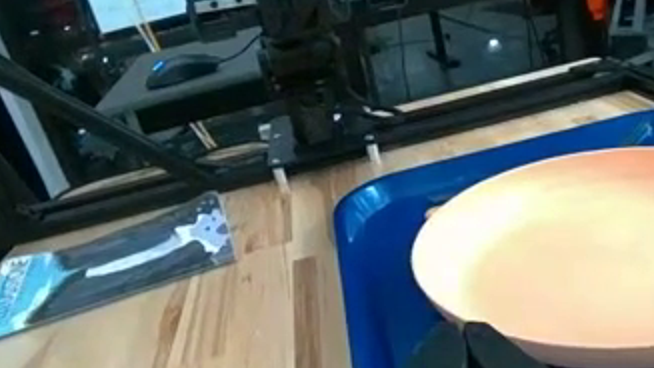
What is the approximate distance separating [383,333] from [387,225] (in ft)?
0.516

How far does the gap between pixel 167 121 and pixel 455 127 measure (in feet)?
1.697

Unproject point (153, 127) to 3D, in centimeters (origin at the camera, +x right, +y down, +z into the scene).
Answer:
(-26.9, -8.7, 107.4)

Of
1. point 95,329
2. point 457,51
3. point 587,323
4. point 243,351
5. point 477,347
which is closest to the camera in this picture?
point 477,347

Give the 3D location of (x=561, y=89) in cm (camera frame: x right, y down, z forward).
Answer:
(27.9, -11.3, 75.4)

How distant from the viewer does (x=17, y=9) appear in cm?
348.3

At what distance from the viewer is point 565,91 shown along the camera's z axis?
2.433 feet

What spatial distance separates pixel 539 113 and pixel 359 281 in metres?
0.374

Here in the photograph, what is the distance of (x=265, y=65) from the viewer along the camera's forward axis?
2.360 feet

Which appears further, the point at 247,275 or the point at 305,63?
the point at 305,63

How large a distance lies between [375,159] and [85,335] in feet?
1.130

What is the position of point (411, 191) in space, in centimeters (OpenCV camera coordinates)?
(7.8, 0.7, 58.9)

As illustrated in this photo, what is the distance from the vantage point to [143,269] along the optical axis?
58.7 cm

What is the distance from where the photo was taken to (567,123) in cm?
67.6

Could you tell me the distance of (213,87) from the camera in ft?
3.484

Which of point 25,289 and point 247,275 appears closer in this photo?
point 247,275

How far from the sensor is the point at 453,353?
88mm

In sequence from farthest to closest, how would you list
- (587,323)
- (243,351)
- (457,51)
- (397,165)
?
(457,51), (397,165), (243,351), (587,323)

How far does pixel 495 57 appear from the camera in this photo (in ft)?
11.391

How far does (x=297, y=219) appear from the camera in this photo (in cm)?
62.0

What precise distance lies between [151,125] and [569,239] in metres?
0.787

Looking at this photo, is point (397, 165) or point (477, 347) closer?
point (477, 347)

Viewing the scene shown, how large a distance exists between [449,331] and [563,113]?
662 mm
